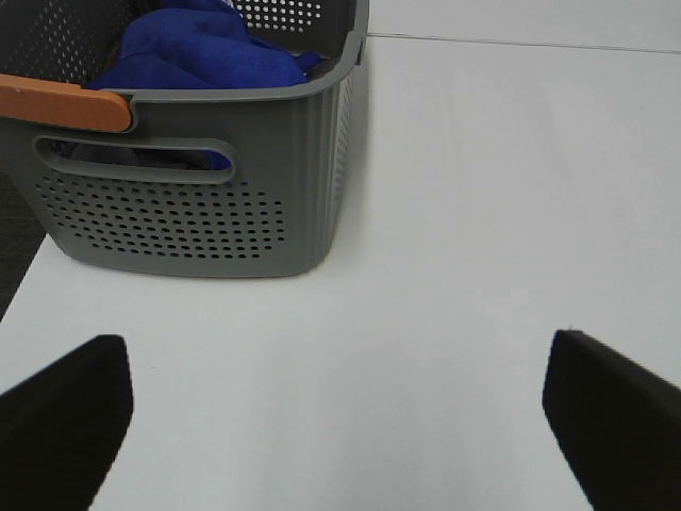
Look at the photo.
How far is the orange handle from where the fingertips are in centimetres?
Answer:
24
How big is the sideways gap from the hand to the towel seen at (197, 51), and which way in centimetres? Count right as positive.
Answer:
-12
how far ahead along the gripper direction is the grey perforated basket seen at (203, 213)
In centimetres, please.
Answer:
24
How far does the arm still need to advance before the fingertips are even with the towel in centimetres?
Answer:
40
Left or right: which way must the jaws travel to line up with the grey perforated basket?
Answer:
left
